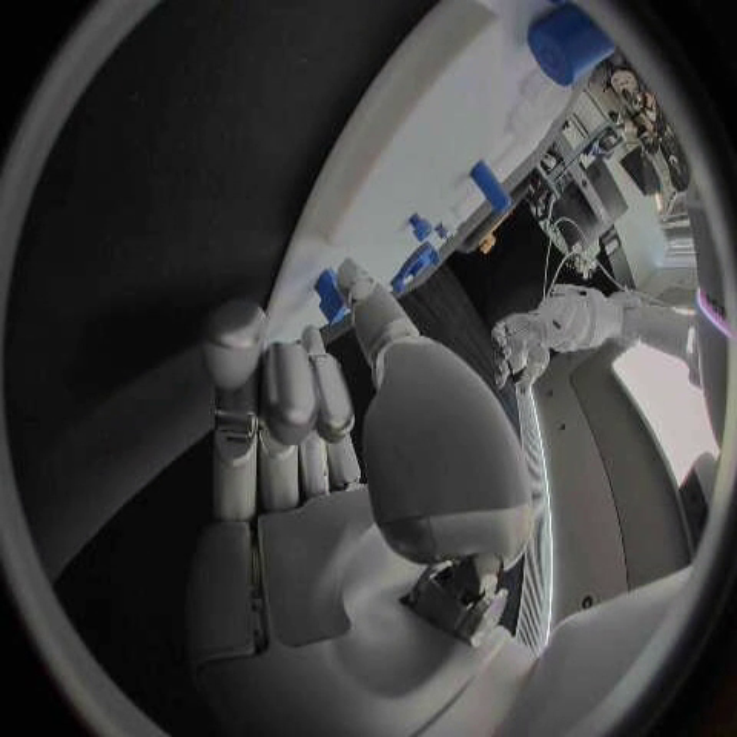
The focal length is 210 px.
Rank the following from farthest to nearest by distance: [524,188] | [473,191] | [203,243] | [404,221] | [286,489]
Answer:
[524,188] → [473,191] → [404,221] → [286,489] → [203,243]

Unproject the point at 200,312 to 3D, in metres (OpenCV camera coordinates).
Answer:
(-0.079, -0.022, 0.081)

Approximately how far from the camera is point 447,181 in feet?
0.387

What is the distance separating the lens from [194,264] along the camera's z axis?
6.1cm

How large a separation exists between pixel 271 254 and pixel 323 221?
0.032m

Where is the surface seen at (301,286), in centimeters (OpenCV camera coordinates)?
(-4.0, -4.3, 12.9)

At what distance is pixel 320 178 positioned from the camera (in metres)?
0.076

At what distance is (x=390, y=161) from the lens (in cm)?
6.8

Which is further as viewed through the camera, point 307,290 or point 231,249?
point 307,290

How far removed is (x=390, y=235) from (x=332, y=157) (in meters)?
0.069

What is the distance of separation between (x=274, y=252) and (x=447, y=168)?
11.2 cm

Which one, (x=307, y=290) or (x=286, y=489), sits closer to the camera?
(x=286, y=489)

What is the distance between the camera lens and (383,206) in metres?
0.094

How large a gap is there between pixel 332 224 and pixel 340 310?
0.055m

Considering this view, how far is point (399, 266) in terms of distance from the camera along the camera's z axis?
0.271m

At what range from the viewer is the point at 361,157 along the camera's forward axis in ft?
0.214

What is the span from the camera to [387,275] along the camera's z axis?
26.2 centimetres

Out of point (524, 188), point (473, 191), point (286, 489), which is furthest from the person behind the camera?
point (524, 188)

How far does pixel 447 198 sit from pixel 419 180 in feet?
0.250

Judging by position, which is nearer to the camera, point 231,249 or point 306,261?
point 231,249

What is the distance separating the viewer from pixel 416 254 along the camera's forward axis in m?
0.266

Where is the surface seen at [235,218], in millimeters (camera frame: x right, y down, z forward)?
(-49, -46, 63)
